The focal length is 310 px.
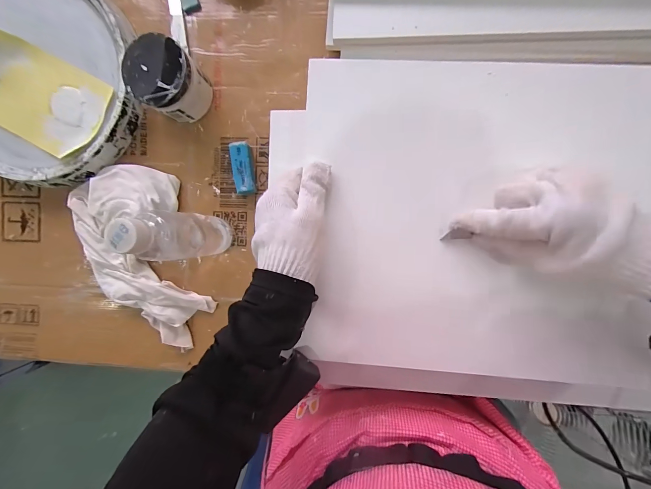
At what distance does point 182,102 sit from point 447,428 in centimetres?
48.3

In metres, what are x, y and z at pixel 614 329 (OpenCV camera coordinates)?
(0.268, 0.079, 0.285)

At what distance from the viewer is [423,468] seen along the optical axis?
25.7 centimetres

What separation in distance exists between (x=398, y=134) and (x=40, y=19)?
1.605 feet

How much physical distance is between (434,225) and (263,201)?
0.161 m

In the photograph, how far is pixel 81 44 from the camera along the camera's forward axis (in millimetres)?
405

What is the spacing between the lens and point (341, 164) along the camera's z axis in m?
0.293

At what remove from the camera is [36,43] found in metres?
0.399

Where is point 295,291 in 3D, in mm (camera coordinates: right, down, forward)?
(-24, 38, 251)

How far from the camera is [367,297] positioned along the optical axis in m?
0.301

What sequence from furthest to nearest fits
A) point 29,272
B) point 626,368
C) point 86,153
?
point 29,272, point 86,153, point 626,368

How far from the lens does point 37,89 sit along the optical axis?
0.425 metres

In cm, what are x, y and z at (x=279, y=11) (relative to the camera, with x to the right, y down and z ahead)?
(-6.4, -32.2, 42.7)

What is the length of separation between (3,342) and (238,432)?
0.493 metres

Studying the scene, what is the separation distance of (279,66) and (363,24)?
127 millimetres

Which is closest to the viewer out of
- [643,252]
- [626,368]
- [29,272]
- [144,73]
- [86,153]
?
[643,252]

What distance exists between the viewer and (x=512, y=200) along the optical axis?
9.79 inches

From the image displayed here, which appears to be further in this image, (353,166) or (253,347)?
(353,166)

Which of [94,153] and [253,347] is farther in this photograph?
[94,153]

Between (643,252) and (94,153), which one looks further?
(94,153)

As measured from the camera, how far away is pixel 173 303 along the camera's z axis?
1.445ft

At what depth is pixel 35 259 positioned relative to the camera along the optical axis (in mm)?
475

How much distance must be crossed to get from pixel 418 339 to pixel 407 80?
0.245 m
